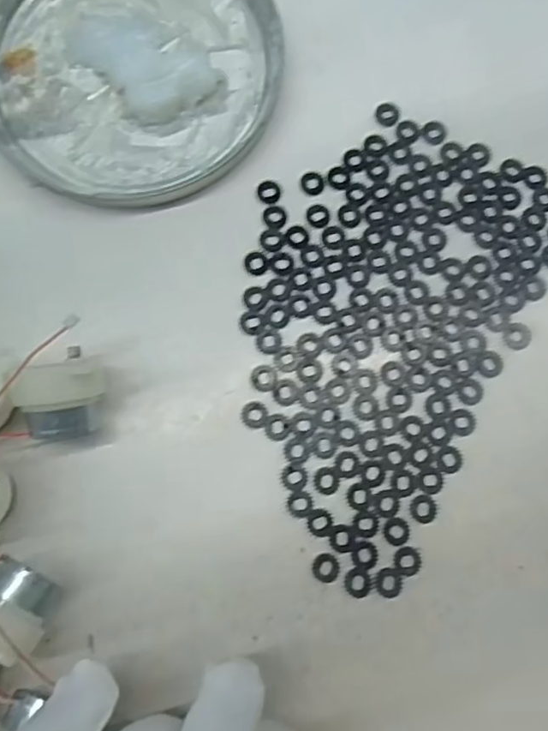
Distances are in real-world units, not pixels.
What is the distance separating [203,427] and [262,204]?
3.77 inches

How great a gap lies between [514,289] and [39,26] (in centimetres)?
23.7

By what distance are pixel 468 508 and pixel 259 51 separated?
0.21m

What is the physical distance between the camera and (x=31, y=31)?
10.68 inches

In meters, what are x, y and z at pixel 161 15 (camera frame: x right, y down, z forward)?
(-0.050, -0.156, 0.268)

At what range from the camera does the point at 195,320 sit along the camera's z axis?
0.805 ft

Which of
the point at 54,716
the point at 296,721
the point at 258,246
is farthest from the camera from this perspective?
the point at 258,246

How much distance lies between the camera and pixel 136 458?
0.777 ft

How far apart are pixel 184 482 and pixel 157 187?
0.405 feet

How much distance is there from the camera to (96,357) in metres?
0.24

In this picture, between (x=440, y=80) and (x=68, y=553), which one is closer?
(x=68, y=553)

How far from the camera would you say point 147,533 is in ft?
0.76

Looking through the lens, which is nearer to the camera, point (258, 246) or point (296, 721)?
point (296, 721)

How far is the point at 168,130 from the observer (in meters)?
0.26

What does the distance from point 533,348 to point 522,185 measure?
2.77 inches

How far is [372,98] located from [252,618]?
218 millimetres

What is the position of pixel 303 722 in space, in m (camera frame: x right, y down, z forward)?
(0.011, 0.127, 0.214)

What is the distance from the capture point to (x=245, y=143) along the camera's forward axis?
0.846 ft

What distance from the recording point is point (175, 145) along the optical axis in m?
0.26

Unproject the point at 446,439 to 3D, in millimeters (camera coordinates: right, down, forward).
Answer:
(67, 29, 231)

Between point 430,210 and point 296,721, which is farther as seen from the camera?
point 430,210

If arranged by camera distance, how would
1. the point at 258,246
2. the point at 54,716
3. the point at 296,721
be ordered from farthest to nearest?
the point at 258,246
the point at 296,721
the point at 54,716

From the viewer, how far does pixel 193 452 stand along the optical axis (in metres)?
0.24
